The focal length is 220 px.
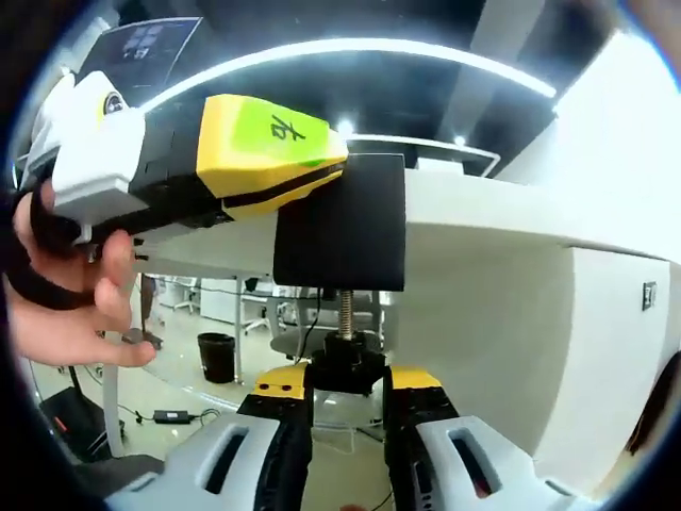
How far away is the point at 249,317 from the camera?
207.9cm

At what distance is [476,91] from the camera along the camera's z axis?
1.798m

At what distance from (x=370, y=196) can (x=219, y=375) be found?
4.746ft

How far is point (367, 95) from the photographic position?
2184 millimetres

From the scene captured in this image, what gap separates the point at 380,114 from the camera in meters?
2.500

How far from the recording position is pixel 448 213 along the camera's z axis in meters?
0.082

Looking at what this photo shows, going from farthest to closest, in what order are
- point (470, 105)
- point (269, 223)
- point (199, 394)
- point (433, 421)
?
point (470, 105) → point (199, 394) → point (269, 223) → point (433, 421)

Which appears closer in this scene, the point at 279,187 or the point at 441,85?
the point at 279,187

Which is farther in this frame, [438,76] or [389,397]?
[438,76]

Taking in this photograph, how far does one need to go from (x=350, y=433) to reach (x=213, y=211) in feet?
3.433

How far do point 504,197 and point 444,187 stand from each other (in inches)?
1.25

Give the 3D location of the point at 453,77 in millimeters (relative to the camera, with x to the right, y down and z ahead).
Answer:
(1156, -2018, 1707)

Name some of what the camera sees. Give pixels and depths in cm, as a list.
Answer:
- black round screw knob (346,367): 9.1 cm
- threaded screw (345,311): 9.4 cm
- black metal clamp fixture (341,220): 8.0 cm

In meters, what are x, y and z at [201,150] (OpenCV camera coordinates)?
(-0.036, -0.025, 0.040)

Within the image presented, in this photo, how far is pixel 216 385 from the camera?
99.6cm

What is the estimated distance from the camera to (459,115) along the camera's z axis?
228.2 cm

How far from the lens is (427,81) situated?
1862 millimetres

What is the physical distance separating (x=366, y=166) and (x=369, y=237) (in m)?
0.028
